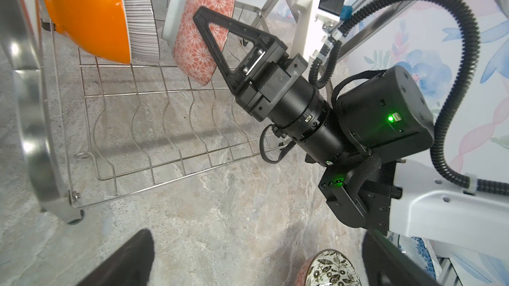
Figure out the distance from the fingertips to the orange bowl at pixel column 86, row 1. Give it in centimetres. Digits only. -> 22.7
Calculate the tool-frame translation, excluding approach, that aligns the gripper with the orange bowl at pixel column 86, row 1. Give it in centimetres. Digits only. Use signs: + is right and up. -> -14.7, 8.6
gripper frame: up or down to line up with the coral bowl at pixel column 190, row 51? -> up
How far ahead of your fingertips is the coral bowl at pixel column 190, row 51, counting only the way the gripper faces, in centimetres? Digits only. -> 16.5
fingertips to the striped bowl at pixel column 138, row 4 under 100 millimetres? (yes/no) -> No
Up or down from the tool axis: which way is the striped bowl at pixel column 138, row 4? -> up
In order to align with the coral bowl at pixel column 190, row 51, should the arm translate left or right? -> left
